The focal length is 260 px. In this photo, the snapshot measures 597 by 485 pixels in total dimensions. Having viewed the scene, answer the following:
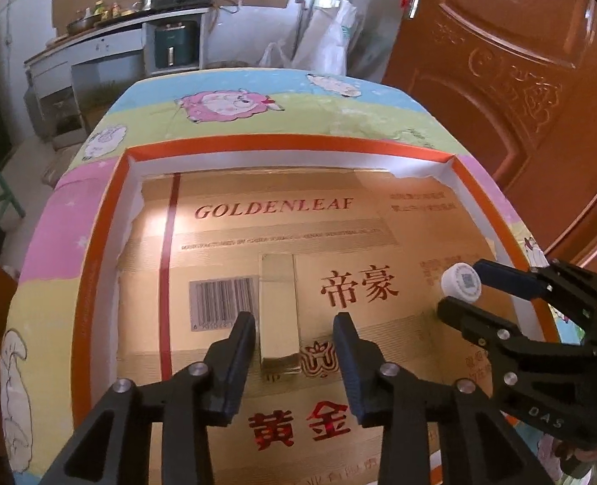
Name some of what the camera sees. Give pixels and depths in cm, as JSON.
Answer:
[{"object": "cartoon-print table", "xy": [256, 100], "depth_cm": 29.5}, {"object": "orange-rimmed tray", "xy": [99, 253], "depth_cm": 11.3}, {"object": "small gold box", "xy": [278, 308], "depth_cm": 11.4}]

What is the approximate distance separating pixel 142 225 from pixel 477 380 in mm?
244

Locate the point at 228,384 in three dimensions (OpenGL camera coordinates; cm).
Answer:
(-2.2, -4.5, -7.2)

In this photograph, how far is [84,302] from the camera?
91mm

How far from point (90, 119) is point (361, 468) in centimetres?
190.5

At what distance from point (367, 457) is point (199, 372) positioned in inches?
3.73

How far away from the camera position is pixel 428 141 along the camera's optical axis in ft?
1.022

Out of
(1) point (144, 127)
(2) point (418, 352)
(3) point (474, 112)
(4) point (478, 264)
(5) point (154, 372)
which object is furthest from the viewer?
(3) point (474, 112)

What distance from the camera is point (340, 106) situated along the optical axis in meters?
0.317

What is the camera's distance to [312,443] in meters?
0.096

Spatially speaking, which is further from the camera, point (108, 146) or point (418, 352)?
point (108, 146)

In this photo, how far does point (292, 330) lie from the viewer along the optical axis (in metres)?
0.109

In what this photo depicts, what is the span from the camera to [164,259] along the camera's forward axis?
5.42 inches

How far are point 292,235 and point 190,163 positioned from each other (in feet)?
0.318

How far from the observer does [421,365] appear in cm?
12.5

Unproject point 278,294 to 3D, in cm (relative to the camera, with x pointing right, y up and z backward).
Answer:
(-0.9, -2.4, -11.7)

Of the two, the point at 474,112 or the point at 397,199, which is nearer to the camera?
the point at 397,199

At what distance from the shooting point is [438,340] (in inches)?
5.30
